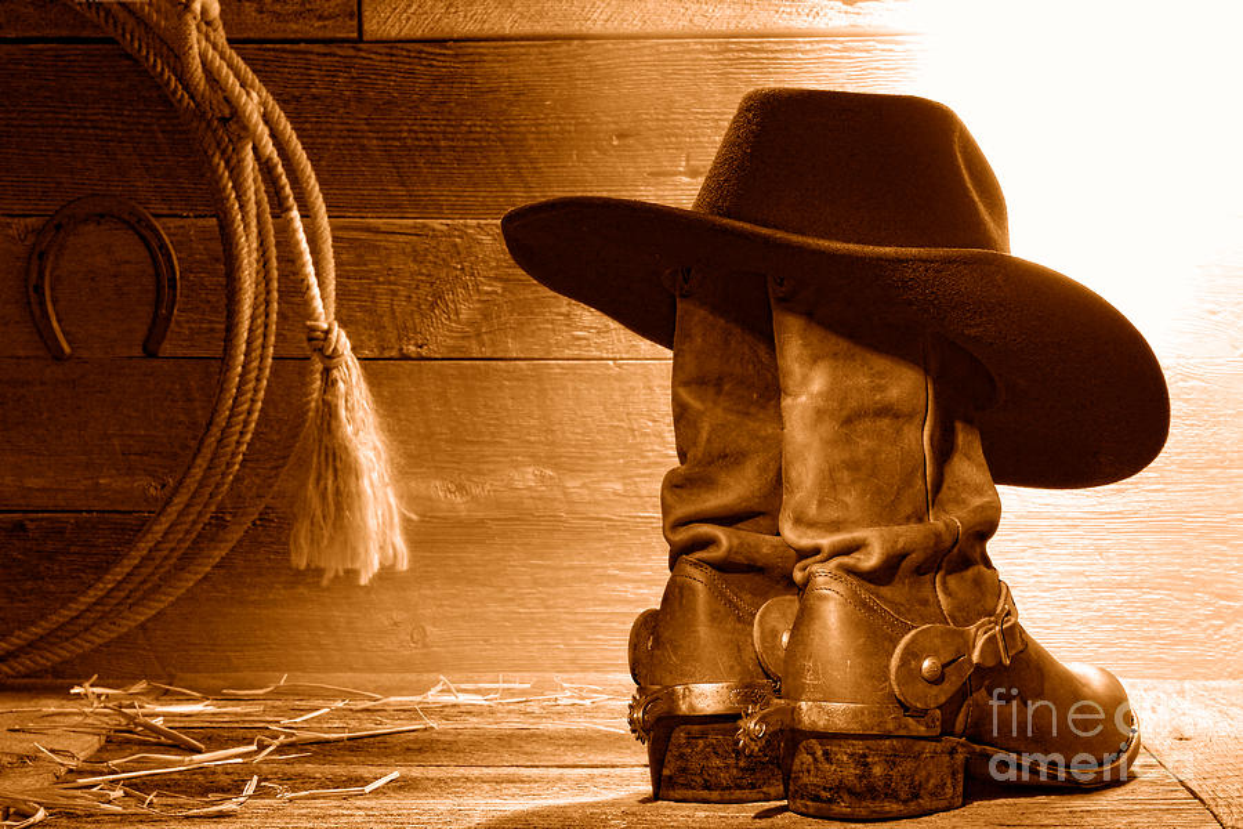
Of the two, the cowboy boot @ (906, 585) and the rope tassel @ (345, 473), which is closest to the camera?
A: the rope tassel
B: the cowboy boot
B

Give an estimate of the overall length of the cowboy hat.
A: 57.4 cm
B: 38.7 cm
B

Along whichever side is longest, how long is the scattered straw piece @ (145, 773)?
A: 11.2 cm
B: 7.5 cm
A

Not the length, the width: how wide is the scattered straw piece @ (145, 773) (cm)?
0.3 cm

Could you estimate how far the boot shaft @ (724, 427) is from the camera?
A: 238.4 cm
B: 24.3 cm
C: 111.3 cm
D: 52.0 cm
C

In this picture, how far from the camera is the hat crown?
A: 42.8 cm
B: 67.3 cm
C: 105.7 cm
C

